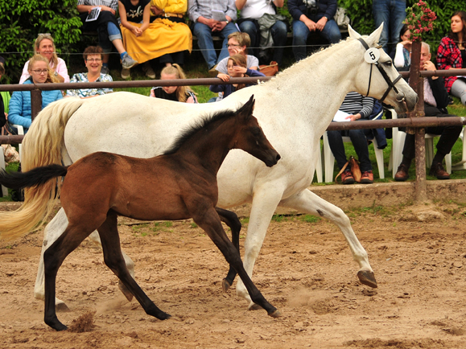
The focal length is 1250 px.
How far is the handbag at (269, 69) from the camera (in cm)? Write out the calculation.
Edges: (259, 68), (278, 68)
Actual size ≈ 24.9 cm
Size in the image = 278 − 259 = 19 px
Depth = focal length × actual size ÷ size in the image = 1250 × 24.9 ÷ 19 = 1638.2 cm
